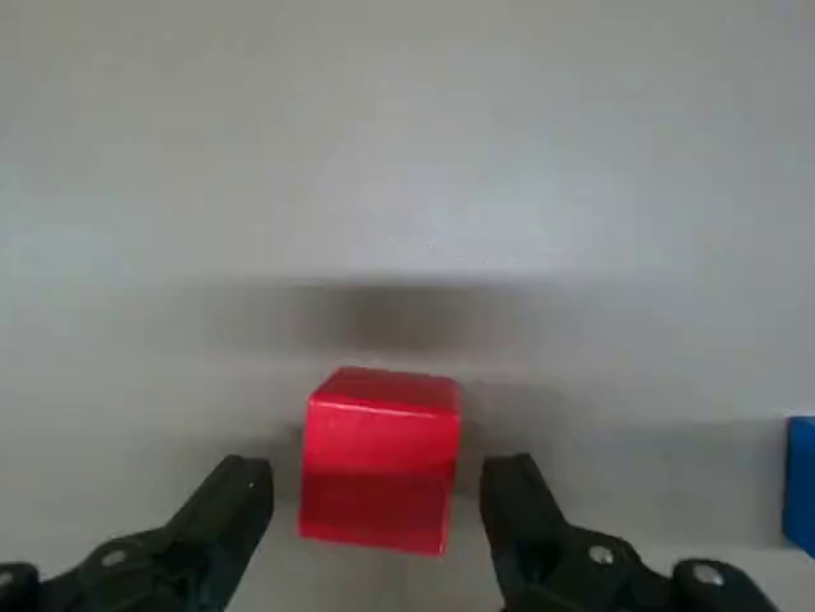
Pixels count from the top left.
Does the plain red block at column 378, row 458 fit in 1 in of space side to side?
No
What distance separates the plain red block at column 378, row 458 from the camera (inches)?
Approximately 6.1 in
